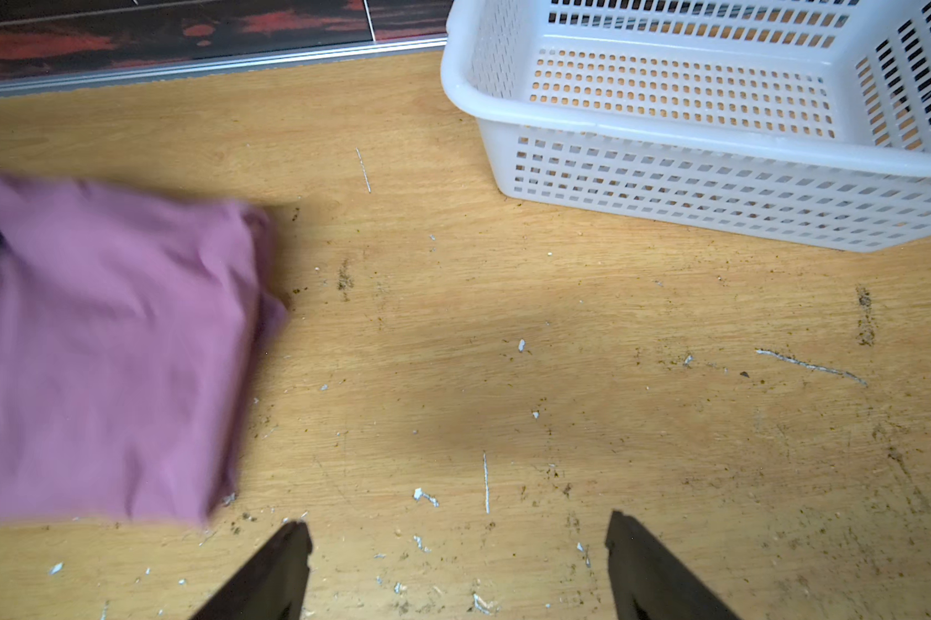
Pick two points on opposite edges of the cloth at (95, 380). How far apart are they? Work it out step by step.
True span ≈ 19.0 cm
Edge pixels: (93, 514), (98, 184)
Span in the image = sqrt((98 - 93)^2 + (514 - 184)^2) = 330 px
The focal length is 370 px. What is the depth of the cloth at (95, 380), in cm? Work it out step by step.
Depth = focal length * true span / span in the image = 370 * 19.0 / 330 = 21.3 cm
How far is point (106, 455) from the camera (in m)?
0.220
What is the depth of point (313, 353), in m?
0.262
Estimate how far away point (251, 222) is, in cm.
25.4
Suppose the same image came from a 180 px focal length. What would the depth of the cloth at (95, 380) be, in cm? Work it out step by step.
Depth = focal length * true span / span in the image = 180 * 19.0 / 330 = 10.4 cm
